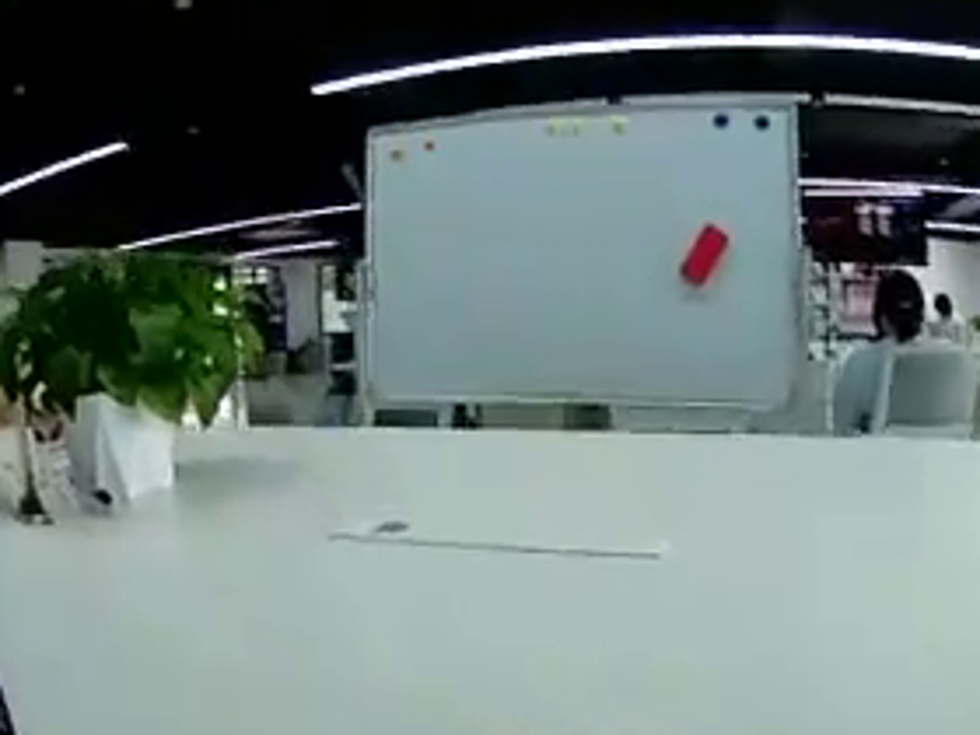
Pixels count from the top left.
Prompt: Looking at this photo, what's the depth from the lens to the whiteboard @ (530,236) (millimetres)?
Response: The whiteboard @ (530,236) sits about 1431 millimetres away.

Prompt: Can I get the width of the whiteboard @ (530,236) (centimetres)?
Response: I'd say 59.5 centimetres.

